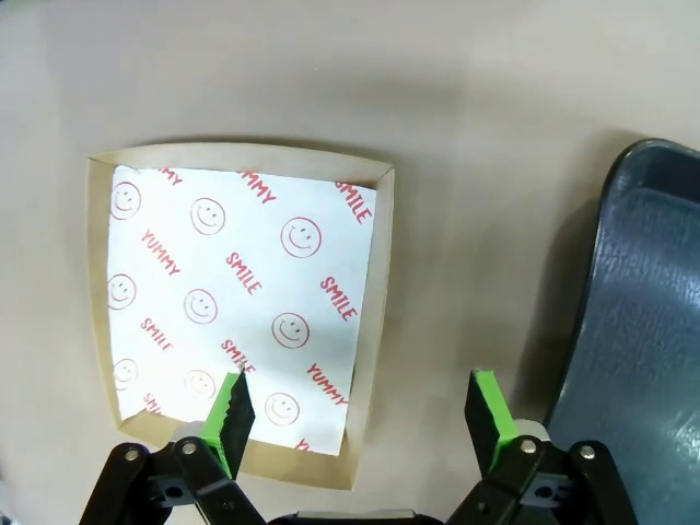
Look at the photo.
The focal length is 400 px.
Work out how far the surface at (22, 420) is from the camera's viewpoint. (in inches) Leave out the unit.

9.5

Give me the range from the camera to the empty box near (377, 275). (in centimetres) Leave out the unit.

16.9

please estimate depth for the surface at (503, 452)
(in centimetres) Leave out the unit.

8.7

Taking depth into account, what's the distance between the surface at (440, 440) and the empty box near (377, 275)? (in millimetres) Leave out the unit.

95

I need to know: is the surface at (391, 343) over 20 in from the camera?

no

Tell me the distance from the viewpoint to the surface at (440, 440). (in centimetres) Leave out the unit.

18.9

